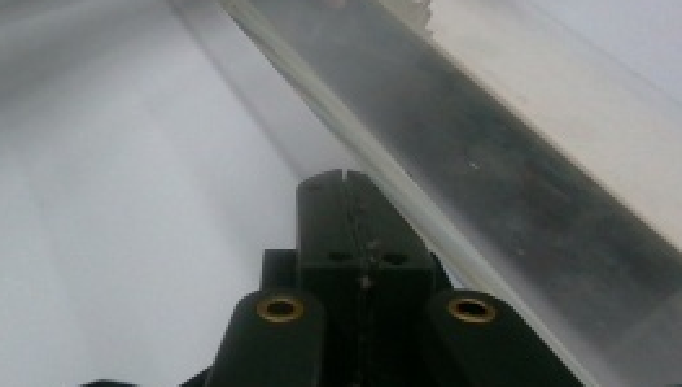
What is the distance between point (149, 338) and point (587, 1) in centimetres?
29.3

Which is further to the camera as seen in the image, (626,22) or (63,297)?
(626,22)

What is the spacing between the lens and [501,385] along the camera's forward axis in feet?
0.20

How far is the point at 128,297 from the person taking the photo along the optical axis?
201 mm

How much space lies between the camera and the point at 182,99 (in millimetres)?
265

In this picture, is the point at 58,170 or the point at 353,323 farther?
the point at 58,170

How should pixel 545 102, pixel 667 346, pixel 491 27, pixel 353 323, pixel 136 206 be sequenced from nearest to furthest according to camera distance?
1. pixel 353 323
2. pixel 667 346
3. pixel 136 206
4. pixel 545 102
5. pixel 491 27

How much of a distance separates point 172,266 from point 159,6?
0.17 m

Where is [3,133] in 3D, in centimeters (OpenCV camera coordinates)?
(-15.6, -2.8, 24.7)

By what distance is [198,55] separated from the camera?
28.5 cm

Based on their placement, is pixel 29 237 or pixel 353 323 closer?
pixel 353 323

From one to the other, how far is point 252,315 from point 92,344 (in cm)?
14.6

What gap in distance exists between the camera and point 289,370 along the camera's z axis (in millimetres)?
61

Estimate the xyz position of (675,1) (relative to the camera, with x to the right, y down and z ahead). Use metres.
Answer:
(0.186, -0.108, 0.333)

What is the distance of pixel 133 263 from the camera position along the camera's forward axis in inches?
8.26

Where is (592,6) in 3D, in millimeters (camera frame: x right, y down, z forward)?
(139, -104, 326)

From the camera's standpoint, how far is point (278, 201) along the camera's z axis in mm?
231

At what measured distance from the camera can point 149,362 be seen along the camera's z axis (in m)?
0.19

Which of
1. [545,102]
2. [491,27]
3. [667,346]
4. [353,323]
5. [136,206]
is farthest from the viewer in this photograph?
[491,27]

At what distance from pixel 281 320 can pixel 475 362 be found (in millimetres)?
23

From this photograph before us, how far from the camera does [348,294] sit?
79 mm

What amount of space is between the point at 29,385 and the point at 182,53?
176 millimetres

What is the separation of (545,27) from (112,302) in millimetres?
257
